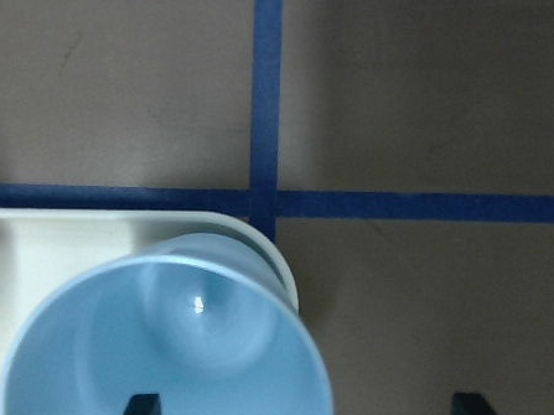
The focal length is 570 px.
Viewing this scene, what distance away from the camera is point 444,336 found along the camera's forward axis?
21.7cm

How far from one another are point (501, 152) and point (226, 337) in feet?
0.396

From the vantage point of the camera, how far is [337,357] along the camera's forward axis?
8.59 inches

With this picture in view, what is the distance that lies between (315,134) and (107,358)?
104 mm

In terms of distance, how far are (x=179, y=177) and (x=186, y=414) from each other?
82 millimetres

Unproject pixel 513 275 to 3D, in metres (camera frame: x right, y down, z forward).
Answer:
(0.087, 0.025, 0.214)

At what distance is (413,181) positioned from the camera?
8.20 inches

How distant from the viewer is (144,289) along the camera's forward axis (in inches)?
8.23

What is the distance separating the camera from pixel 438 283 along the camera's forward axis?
214 mm

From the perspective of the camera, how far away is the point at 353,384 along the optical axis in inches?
8.66

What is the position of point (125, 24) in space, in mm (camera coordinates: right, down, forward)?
(-52, -64, 199)

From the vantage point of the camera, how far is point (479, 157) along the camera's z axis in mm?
207

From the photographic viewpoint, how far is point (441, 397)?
0.221 m

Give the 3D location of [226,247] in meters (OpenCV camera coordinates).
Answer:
(-0.017, 0.013, 0.190)

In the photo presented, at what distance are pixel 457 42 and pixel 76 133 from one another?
13.8cm

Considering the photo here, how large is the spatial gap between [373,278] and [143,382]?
90mm

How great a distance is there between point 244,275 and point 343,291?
0.075 m

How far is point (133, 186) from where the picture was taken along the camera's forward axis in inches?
8.18
